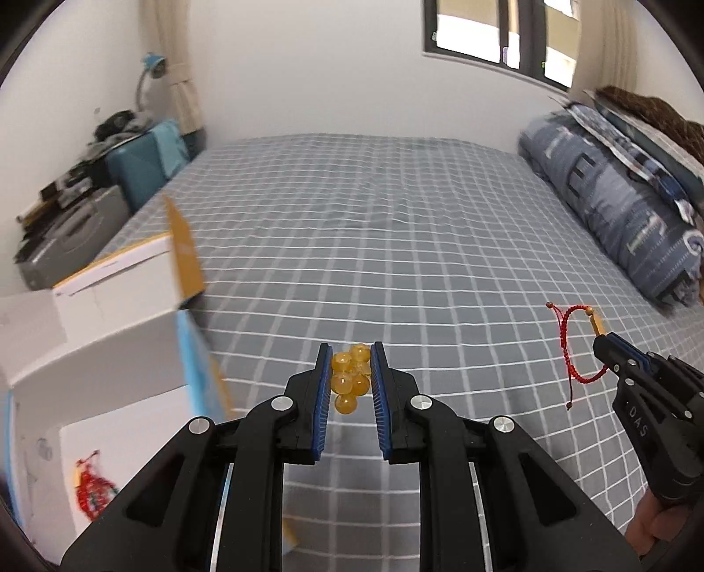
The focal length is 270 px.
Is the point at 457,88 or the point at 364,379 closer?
the point at 364,379

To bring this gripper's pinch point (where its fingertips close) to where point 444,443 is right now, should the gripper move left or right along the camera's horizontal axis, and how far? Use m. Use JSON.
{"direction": "right", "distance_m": 0.024}

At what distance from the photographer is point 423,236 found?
21.18 inches

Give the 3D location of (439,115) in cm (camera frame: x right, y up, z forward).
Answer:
(35.8, 69.3, 88.0)

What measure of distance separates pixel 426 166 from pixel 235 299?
0.734 meters

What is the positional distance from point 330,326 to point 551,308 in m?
0.380

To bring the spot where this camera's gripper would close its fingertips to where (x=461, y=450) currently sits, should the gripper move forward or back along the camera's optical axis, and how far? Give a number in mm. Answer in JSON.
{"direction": "back", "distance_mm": 76}

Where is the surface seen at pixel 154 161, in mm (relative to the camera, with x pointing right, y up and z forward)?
(-736, 481, 740)

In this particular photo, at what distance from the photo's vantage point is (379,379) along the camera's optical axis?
0.091m

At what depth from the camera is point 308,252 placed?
494mm

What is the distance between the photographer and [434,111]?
871mm

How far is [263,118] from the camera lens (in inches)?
36.78

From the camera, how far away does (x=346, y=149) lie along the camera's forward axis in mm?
880

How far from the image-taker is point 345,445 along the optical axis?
240 mm

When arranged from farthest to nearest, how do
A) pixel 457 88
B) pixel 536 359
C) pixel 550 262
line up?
pixel 457 88
pixel 550 262
pixel 536 359

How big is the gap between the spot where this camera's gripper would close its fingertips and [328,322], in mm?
238

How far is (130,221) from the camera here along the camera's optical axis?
2.037 ft

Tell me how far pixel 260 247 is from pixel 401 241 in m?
0.280

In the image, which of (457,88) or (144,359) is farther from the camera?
(457,88)

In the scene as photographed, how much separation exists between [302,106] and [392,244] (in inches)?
31.50

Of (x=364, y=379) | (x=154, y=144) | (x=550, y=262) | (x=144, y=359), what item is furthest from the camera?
(x=154, y=144)

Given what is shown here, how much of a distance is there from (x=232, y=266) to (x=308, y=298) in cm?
17.8

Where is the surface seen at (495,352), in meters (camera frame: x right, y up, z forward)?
(0.196, -0.085, 0.320)

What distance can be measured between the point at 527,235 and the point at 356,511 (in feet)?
2.191

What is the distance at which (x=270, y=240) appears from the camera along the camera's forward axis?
0.531 m

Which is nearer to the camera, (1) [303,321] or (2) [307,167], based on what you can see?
(1) [303,321]

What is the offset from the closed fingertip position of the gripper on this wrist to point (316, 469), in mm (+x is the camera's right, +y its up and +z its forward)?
(-33, -142, 91)
